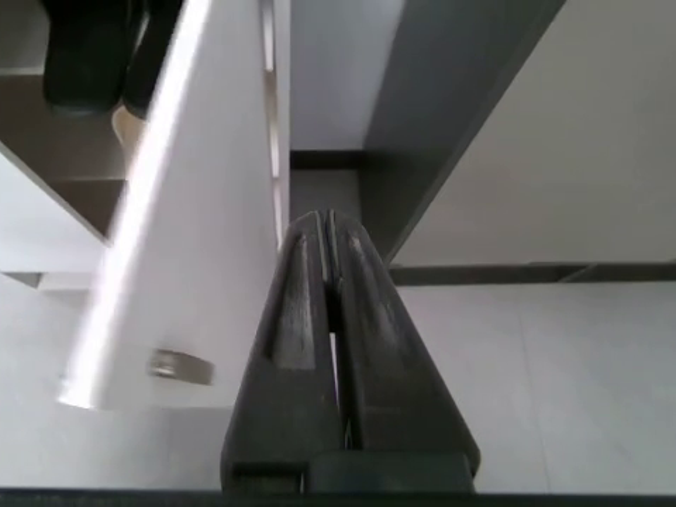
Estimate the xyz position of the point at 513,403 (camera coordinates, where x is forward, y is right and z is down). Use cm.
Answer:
(103.2, 36.7, 31.7)

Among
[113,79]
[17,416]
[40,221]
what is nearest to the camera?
[113,79]

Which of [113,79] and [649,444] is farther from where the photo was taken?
[649,444]

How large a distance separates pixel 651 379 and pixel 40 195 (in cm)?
121.6

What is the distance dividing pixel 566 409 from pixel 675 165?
63.7 cm

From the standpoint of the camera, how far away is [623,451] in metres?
1.029

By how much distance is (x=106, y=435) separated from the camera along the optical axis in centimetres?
93.4

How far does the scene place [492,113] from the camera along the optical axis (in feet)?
1.460

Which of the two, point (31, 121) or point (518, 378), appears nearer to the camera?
point (31, 121)

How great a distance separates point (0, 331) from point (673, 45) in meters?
1.202

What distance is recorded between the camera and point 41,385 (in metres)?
0.943

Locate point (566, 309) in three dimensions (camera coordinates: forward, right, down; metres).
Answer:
(1.105, 0.510, 0.124)

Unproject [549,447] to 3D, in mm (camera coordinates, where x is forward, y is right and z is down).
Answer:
(1013, 434, 400)

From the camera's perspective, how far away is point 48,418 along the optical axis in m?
0.930

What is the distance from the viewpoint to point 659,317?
3.678ft

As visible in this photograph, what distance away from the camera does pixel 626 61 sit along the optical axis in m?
0.401

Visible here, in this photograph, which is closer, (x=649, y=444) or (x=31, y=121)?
(x=31, y=121)

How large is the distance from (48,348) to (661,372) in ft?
4.374

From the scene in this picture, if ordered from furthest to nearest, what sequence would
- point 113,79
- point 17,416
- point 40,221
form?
1. point 17,416
2. point 40,221
3. point 113,79

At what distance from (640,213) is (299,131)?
632mm

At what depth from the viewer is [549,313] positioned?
109.8cm

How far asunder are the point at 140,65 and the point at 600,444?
1.105m

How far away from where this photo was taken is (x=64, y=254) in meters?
0.740
